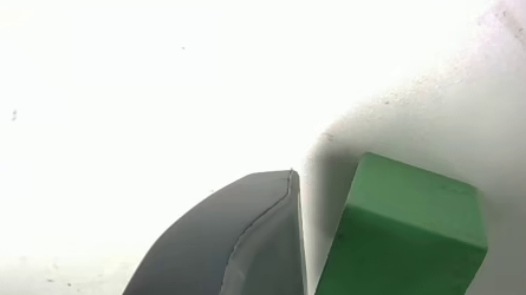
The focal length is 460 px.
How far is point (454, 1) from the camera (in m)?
0.13
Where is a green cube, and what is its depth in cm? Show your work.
Pixel: (408, 249)
Edge pixels: (338, 228), (475, 274)
Span in the image = sqrt((475 - 338)^2 + (274 - 228)^2) = 145 px
Actual span ≈ 3.9 cm
Depth = focal length * actual span / span in the image = 460 * 3.9 / 145 = 12.4 cm
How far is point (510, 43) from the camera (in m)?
0.13
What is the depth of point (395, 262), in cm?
13.0
